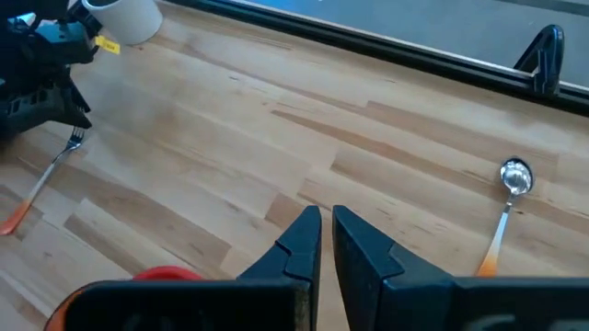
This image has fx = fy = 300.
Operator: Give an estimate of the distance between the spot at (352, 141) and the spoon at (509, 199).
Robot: 7.3 inches.
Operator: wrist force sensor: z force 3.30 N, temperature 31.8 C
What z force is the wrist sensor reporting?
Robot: The wrist sensor is reporting a z force of 3.30 N.
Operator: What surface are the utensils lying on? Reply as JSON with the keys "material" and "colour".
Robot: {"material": "wood", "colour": "light brown"}
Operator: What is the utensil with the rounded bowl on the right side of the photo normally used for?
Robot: Eating or stirring food
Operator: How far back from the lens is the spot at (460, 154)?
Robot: 14.0 inches.
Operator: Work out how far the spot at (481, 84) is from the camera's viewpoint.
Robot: 15.1 inches.
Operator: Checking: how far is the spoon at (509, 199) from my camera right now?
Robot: 12.8 inches.
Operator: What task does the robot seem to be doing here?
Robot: It seems to be picking up or sorting cutlery on a counter.
